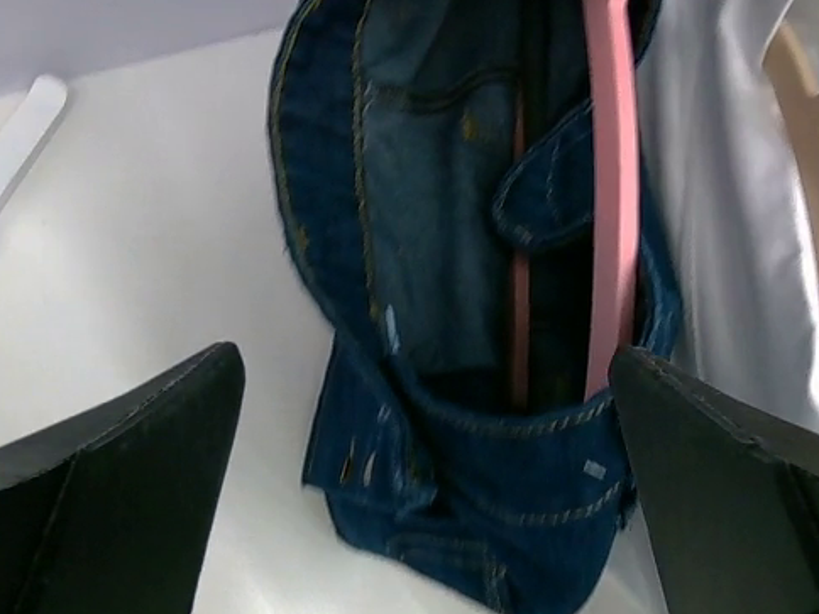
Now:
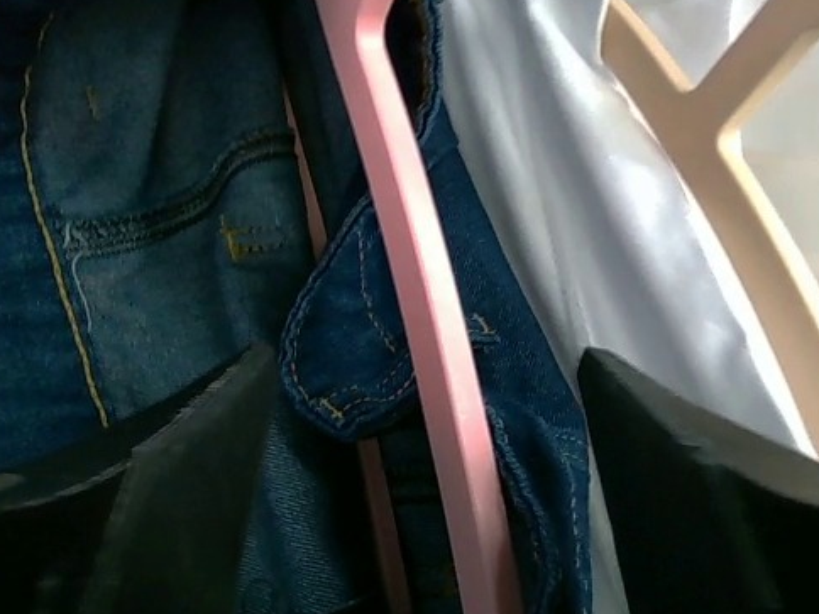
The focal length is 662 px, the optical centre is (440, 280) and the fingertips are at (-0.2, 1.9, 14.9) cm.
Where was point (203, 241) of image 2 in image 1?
[441, 126]
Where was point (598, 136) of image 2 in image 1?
[741, 116]
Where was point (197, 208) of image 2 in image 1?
[442, 103]
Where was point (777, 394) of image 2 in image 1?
[809, 290]
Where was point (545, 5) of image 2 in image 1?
[732, 21]
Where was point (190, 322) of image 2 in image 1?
[424, 172]
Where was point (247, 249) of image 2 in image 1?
[476, 135]
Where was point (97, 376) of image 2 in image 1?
[362, 180]
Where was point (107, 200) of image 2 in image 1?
[394, 75]
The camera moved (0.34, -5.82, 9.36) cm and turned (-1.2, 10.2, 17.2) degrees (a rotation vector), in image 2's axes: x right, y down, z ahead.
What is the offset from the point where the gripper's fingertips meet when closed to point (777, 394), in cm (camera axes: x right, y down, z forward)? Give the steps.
In image 1: (809, 290)
Lens distortion: small
With the camera's turn undone = (809, 290) rotated by (1.2, -10.2, -17.2) degrees = (655, 191)
Disparity in y = 191 - 394 = -203 px
Pixels from centre = 191 - 280 = -89 px
Depth = (focal length · move down - pixels from centre · move ahead) / disparity = (662 · (-5.82) - (-89) · 9.36) / (-203) = (-3852.84 - (-833.04)) / (-203) = -3019.8 / (-203) = 14.9 cm
Right of the camera = (x - centre x) · depth / focal length = (777 - 440) · 14.9 / 662 = 7.6 cm
Down from the camera = (y - centre y) · depth / focal length = (394 - 280) · 14.9 / 662 = 2.6 cm
From the fingertips = (right, down, depth) - fingertips = (7.6, 2.6, 14.9) - (-0.2, 1.9, 14.9) = (7.8, 0.7, 0.0) cm
Would the fingertips close on that exact spot? no
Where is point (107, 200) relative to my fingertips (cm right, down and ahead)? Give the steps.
In image 1: (394, 75)
Lens distortion: small
With the camera's turn undone = (394, 75) rotated by (1.2, -10.2, -17.2) degrees = (210, 94)
Disparity in y = 94 - 200 = -106 px
Pixels from centre = 94 - 280 = -186 px
Depth = (focal length · move down - pixels from centre · move ahead) / disparity = (662 · (-5.82) - (-186) · 9.36) / (-106) = (-3852.84 - (-1740.96)) / (-106) = -2111.88 / (-106) = 19.9 cm
Right of the camera = (x - centre x) · depth / focal length = (107 - 440) · 19.9 / 662 = -10.0 cm
Down from the camera = (y - centre y) · depth / focal length = (200 - 280) · 19.9 / 662 = -2.4 cm
From the fingertips = (right, down, depth) - fingertips = (-10.0, -2.4, 19.9) - (-0.2, 1.9, 14.9) = (-9.8, -4.3, 5.0) cm
Would the fingertips close on that exact spot? no
